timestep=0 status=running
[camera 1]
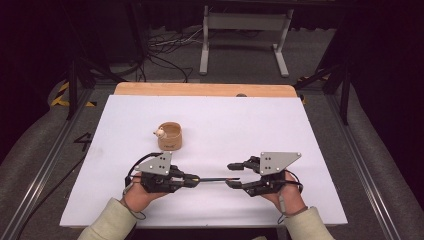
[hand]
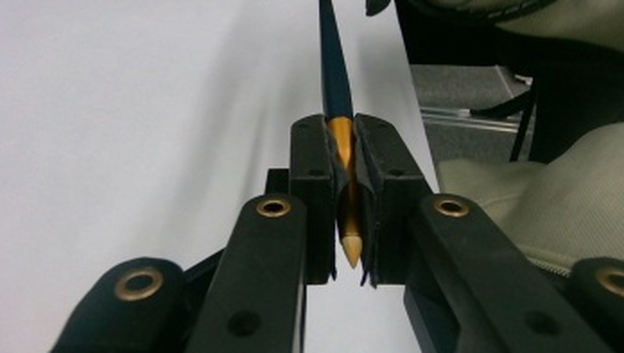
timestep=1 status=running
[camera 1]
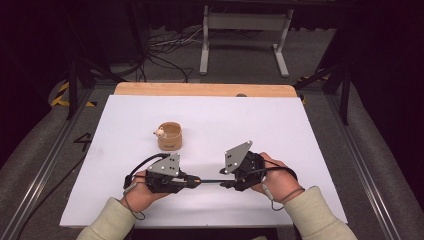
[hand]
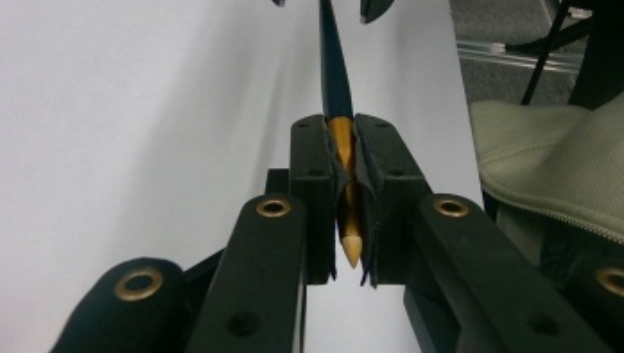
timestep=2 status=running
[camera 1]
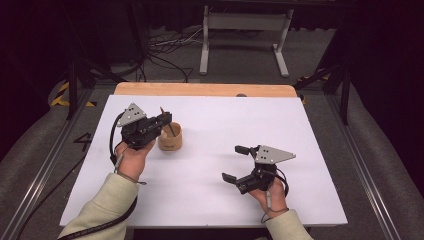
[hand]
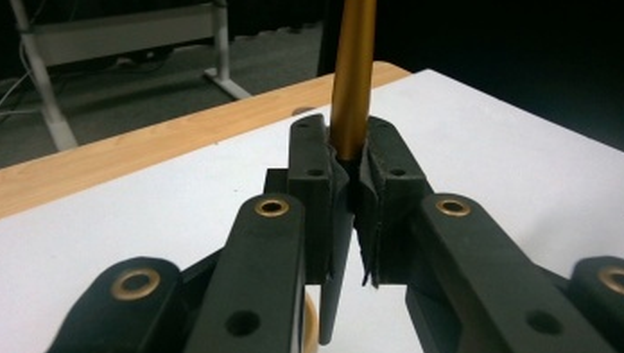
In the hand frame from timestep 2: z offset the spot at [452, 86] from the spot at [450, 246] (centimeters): 54
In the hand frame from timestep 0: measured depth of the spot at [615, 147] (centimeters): 26
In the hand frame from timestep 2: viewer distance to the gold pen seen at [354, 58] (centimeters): 9
